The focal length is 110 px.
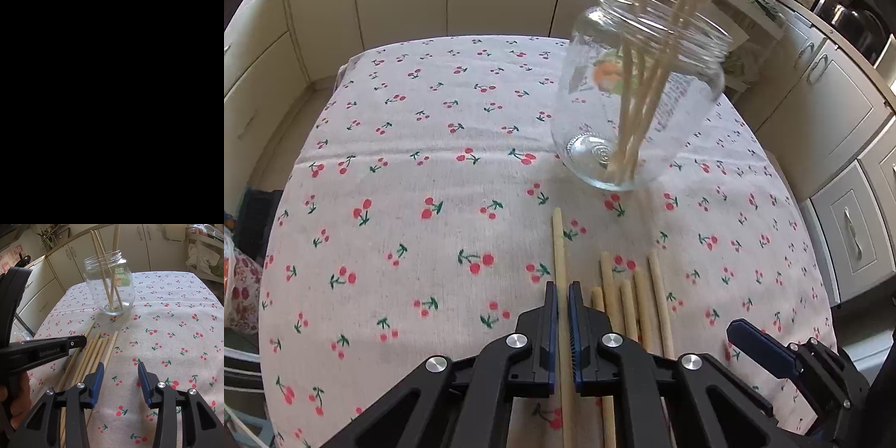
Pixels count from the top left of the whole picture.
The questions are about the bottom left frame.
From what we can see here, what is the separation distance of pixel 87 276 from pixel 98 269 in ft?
0.079

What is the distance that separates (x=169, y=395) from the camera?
59 mm

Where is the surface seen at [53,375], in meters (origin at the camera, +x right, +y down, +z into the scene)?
(-0.107, 0.069, 0.161)

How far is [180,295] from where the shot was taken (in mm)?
195

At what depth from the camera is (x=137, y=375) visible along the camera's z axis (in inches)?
4.90

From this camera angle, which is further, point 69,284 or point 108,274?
point 69,284

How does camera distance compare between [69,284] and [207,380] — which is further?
[69,284]

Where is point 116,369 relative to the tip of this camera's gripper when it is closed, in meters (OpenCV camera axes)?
(-0.006, 0.005, 0.011)

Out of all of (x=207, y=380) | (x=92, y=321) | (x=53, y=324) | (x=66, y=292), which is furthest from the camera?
(x=66, y=292)

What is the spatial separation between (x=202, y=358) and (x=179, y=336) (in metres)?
0.051

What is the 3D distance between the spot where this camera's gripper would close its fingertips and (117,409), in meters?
0.052

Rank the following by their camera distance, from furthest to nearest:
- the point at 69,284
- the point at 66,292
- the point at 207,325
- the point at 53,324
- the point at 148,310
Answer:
the point at 69,284
the point at 66,292
the point at 53,324
the point at 148,310
the point at 207,325

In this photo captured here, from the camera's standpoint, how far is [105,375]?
0.137 metres

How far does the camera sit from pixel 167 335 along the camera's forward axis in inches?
5.80

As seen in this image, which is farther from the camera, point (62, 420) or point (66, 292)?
point (66, 292)

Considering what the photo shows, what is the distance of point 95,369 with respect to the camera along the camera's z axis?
0.483 feet

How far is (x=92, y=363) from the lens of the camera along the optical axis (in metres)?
0.154

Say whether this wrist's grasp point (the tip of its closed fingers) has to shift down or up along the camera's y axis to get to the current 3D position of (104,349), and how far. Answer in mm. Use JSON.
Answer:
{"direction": "up", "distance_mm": 20}

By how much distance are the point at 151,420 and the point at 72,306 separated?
1.053 feet

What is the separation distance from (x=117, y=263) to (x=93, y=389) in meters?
0.167

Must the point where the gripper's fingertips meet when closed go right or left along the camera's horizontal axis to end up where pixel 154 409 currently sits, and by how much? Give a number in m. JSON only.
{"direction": "right", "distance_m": 0.034}

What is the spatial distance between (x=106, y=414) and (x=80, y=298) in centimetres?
30.9

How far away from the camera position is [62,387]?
14.2 centimetres

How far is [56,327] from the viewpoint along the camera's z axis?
0.252 meters

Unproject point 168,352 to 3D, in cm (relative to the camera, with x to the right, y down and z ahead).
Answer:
(7.6, 2.3, 13.0)

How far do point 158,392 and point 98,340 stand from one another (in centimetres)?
13.2

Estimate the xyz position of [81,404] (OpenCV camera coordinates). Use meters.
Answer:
(-0.023, 0.047, 0.061)
